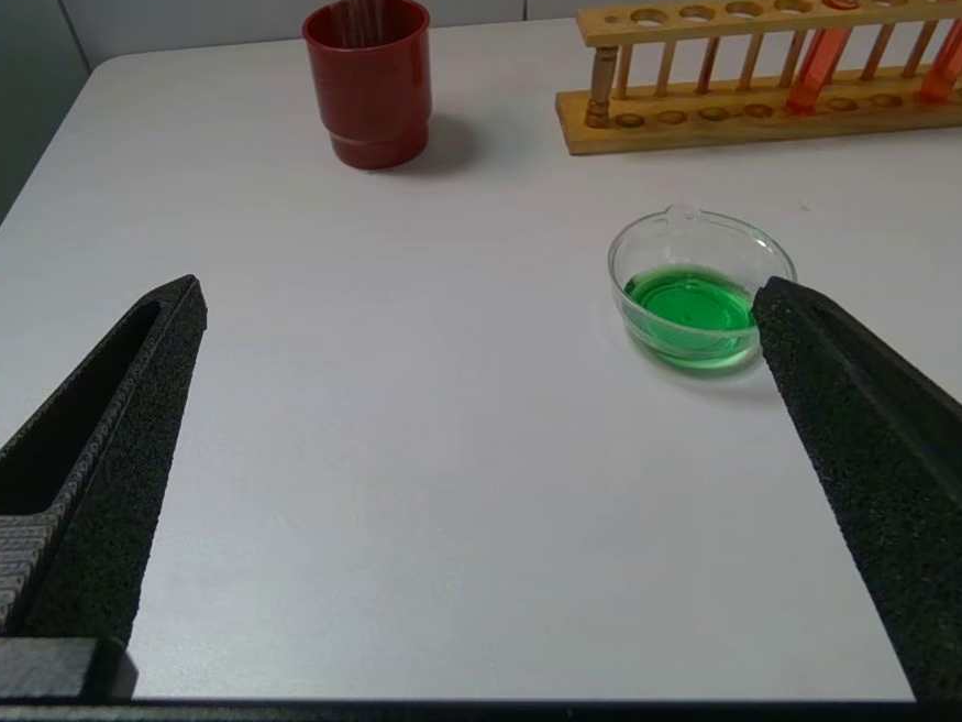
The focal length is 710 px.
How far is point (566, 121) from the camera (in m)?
0.49
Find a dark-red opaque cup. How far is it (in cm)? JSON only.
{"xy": [372, 76], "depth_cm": 43.6}
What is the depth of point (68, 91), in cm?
68.3
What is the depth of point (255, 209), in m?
0.46
